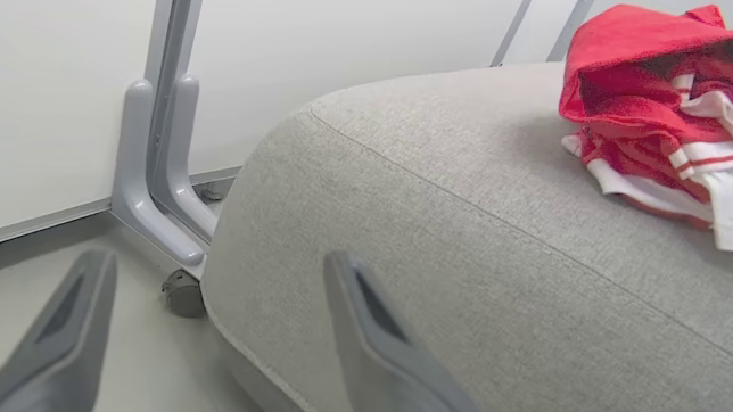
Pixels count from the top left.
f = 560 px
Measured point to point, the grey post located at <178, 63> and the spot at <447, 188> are 436 millimeters apart.
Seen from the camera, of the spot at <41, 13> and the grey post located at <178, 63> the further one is the grey post located at <178, 63>.
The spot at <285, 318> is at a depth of 458 millimeters.
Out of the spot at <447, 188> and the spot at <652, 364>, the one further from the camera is the spot at <447, 188>.
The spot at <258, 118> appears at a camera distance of 896 millimeters.
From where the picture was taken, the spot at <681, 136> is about 379 millimeters away.
